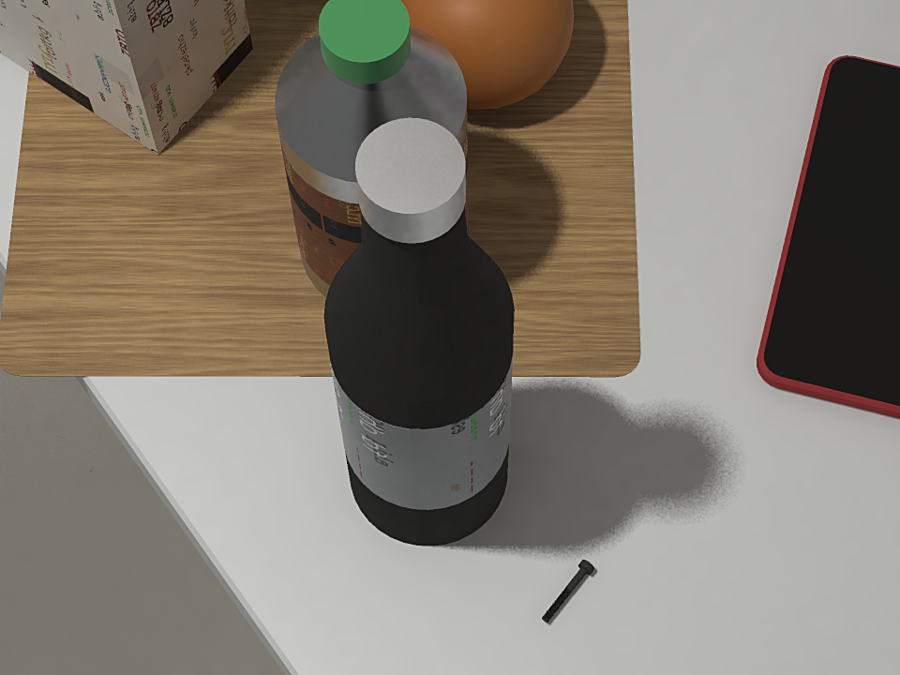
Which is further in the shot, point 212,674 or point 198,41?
point 212,674

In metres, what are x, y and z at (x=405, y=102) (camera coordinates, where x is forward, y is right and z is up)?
(0.660, -0.015, 0.079)

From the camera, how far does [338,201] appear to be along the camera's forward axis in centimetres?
68.7

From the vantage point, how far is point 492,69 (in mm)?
759

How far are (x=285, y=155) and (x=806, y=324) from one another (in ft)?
0.702

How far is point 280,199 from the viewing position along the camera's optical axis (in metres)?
0.791

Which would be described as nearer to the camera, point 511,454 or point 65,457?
point 511,454

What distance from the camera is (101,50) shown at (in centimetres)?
74.6

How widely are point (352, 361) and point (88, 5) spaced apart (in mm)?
201

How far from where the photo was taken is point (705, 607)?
2.354 ft

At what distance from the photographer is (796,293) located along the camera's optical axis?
2.499 feet

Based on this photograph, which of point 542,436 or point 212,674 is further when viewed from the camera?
point 212,674

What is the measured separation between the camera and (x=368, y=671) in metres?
0.709

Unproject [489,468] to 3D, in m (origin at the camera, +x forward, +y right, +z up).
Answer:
(0.684, 0.014, -0.046)

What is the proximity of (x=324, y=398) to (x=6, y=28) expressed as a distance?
7.98 inches

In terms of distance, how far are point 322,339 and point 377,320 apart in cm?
18.3

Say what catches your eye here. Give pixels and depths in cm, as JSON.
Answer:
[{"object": "bolt", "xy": [569, 589], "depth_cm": 71.7}]

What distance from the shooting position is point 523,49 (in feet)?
2.486
